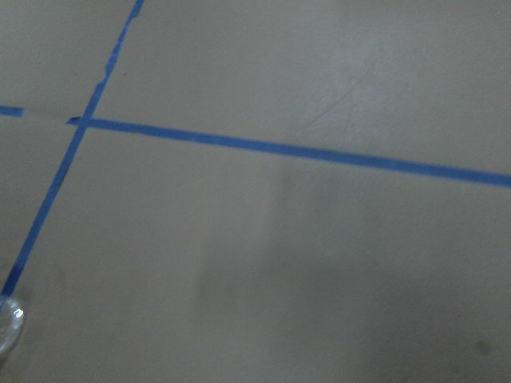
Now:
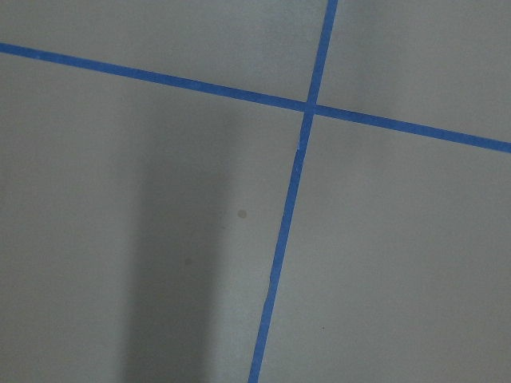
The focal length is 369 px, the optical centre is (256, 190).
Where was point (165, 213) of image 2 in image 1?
[361, 341]
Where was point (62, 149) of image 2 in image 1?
[213, 247]
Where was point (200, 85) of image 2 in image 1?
[393, 166]
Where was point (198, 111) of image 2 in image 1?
[395, 196]
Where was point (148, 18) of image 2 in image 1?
[323, 98]
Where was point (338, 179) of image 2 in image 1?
out of view
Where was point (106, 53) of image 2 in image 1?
[273, 135]
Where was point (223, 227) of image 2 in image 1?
[456, 367]
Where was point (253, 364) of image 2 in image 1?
out of view
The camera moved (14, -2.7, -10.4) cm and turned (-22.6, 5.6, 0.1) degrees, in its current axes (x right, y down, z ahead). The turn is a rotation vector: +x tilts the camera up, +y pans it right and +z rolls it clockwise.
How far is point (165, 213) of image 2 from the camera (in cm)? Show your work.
Match in image 1: (361, 341)
Lens distortion: small
With the camera's turn undone = (361, 341) rotated by (22.6, -5.6, -0.1) degrees = (316, 186)
Shift in x = 316 - 165 = 151 px
Pixels from centre = 316 - 256 = 60 px
Depth = (focal length * move right - pixels from centre * move ahead) / shift = (369 * 14 - 60 * (-10.4)) / 151 = (5166 - (-624)) / 151 = 5790 / 151 = 38.3 cm
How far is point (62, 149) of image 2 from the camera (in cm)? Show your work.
Match in image 1: (213, 247)
Lens distortion: small
With the camera's turn undone = (213, 247) rotated by (22.6, -5.6, -0.1) degrees = (174, 99)
Shift in x = 174 - 62 = 112 px
Pixels from centre = 174 - 256 = -82 px
Depth = (focal length * move right - pixels from centre * move ahead) / shift = (369 * 14 - (-82) * (-10.4)) / 112 = (5166 - 852.8) / 112 = 4313.2 / 112 = 38.5 cm
